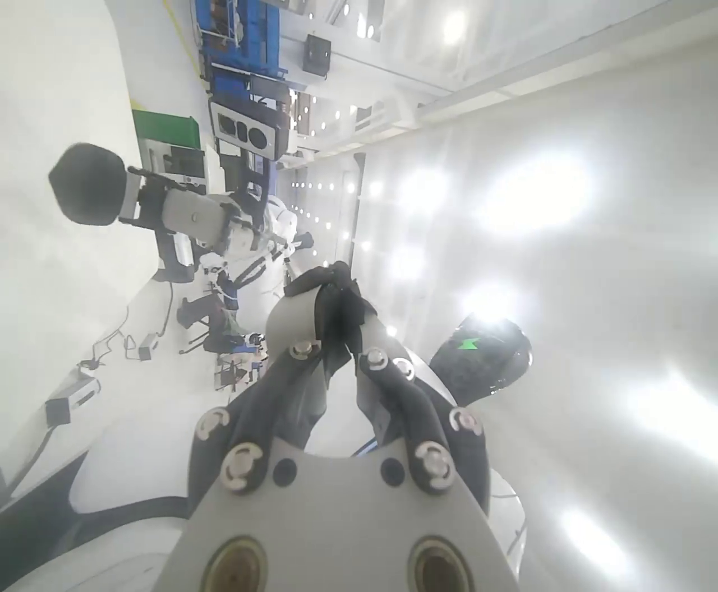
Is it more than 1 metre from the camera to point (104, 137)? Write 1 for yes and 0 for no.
0
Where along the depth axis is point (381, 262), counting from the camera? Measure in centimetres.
516.4 centimetres
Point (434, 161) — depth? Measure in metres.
3.499 metres
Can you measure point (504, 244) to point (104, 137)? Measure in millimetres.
2959 millimetres
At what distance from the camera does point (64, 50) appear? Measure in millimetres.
348 millimetres
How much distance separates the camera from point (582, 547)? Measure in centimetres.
204.8 centimetres
